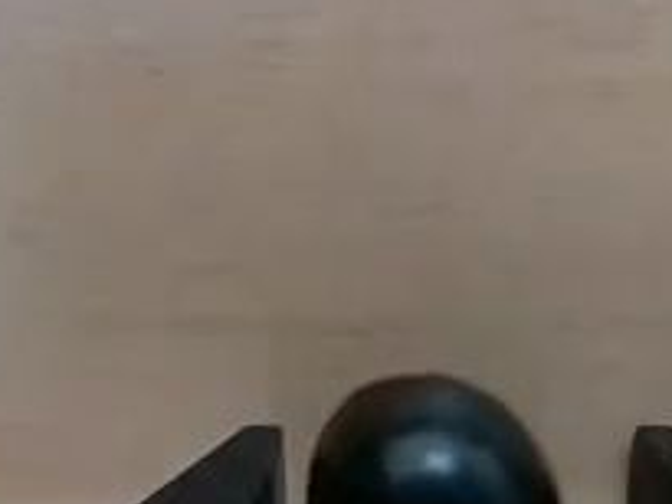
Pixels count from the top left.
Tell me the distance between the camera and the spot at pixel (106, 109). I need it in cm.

11.0

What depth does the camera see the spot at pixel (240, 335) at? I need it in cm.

11.7

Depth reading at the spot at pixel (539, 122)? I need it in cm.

10.5

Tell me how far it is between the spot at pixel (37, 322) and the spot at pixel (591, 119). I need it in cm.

6.4

